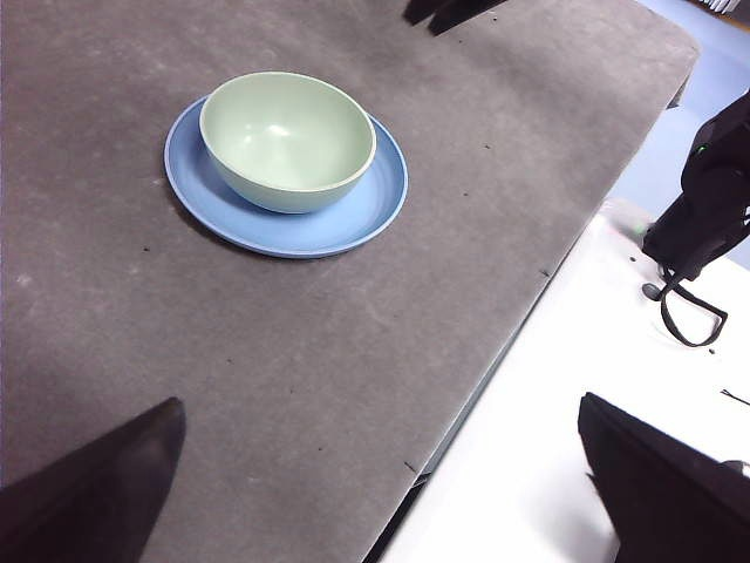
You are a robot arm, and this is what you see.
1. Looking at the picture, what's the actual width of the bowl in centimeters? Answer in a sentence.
In reality, the bowl is 13 cm wide.
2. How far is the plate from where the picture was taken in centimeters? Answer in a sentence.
The z-distance from the camera to the plate is 46 cm.
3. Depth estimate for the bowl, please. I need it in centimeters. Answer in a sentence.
From the look of it, the bowl is 48 cm from the camera.
